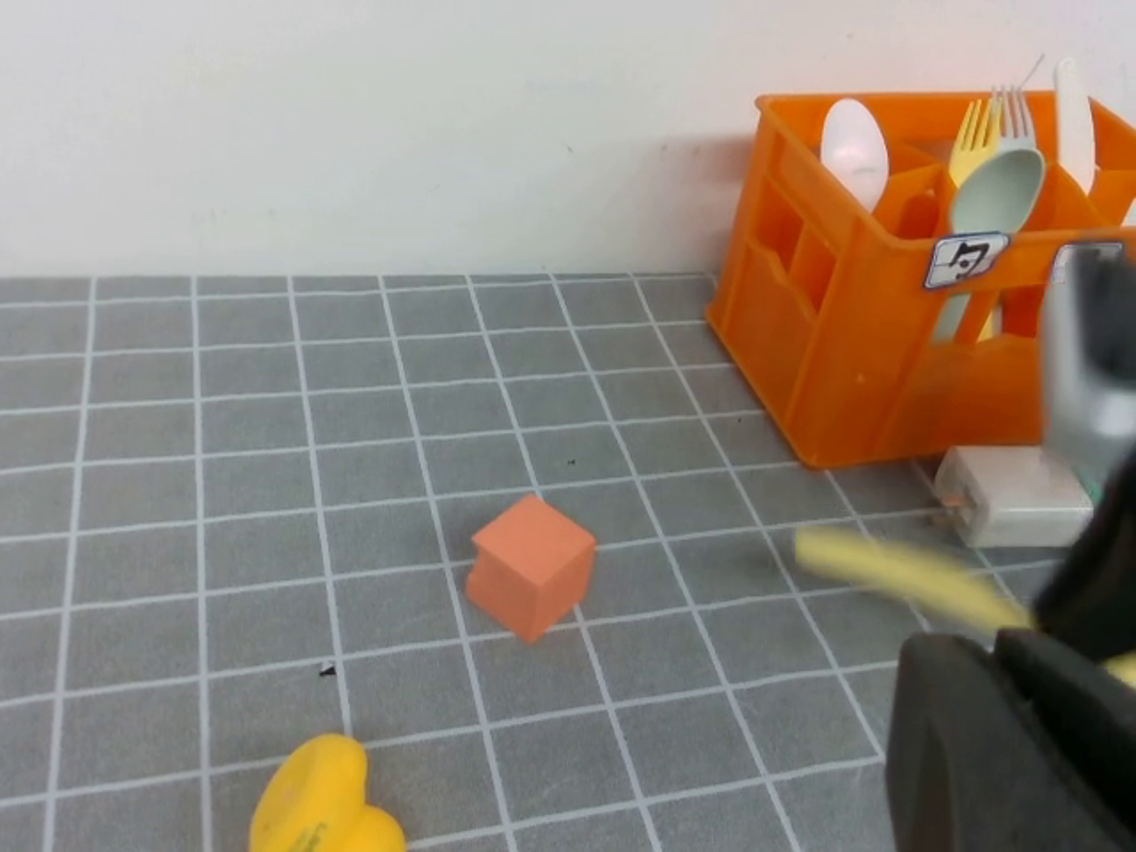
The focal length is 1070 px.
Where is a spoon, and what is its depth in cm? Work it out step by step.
Location: (854, 149)
Opposite edges: (826, 117), (886, 180)
Size in the image = sqrt((886 - 826)^2 + (180 - 117)^2) = 87 px
True size ≈ 4.2 cm
Distance = focal length * true size / size in the image = 1070 * 4.2 / 87 = 51.7 cm
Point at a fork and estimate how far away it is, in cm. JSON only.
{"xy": [977, 142], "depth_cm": 53.7}
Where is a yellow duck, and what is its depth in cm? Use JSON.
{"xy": [313, 808], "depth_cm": 33.9}
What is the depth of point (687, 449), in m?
0.557
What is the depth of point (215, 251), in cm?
62.0
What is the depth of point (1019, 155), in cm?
45.3
